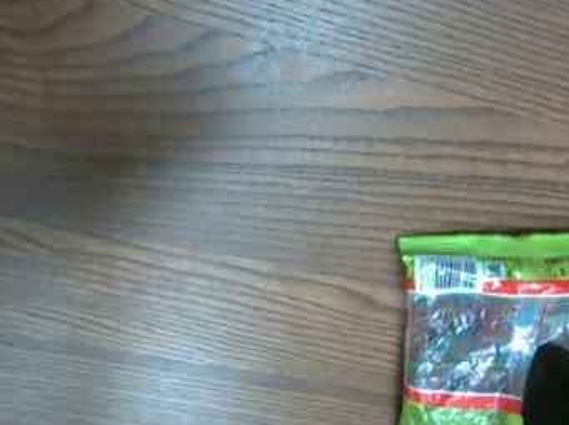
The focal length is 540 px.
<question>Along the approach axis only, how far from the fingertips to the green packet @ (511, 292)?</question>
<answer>roughly 193 mm</answer>
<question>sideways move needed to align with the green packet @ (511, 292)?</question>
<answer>right by 171 mm</answer>
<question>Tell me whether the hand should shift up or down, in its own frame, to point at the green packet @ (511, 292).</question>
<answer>down</answer>
